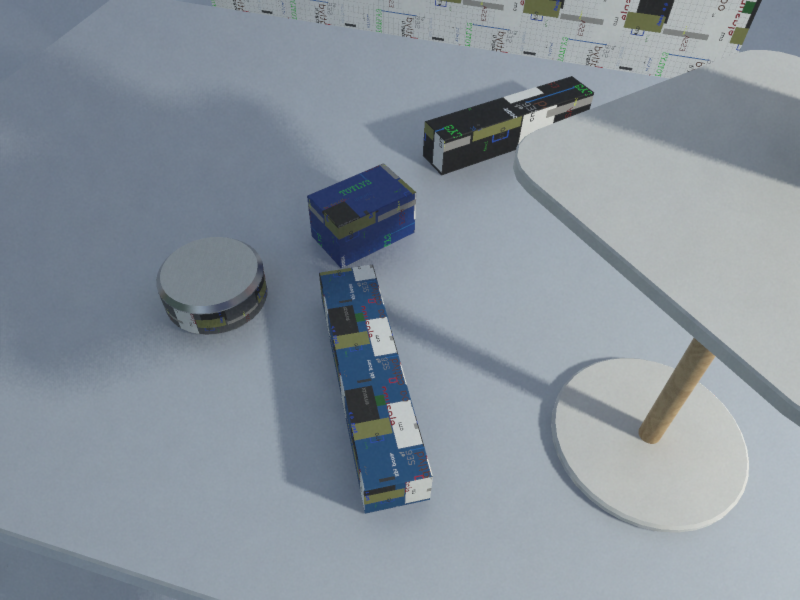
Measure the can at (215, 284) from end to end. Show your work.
Real size ≈ 8.1 cm
Endpoints: (161, 300), (263, 271)
Size in pixels = √((263 - 161)² + (300 - 271)²) = 106 px
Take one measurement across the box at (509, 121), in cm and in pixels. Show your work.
Real size ≈ 19.7 cm
Endpoints: (423, 151), (593, 94)
Size in pixels = √((593 - 423)² + (151 - 94)²) = 179 px
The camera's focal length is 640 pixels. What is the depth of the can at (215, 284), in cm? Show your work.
Distance from the camera = focal length × real size / size in pixels = 640 × 8.1 / 106 = 48.9 cm
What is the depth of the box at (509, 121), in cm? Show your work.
Distance from the camera = focal length × real size / size in pixels = 640 × 19.7 / 179 = 70.4 cm
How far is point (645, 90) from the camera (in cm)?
34.0
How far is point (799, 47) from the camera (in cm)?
226.1
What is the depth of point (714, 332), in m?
0.233
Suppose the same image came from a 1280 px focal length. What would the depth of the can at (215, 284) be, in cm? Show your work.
Distance from the camera = focal length × real size / size in pixels = 1280 × 8.1 / 106 = 97.8 cm
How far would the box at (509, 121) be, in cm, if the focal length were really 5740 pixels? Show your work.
Distance from the camera = focal length × real size / size in pixels = 5740 × 19.7 / 179 = 631.7 cm
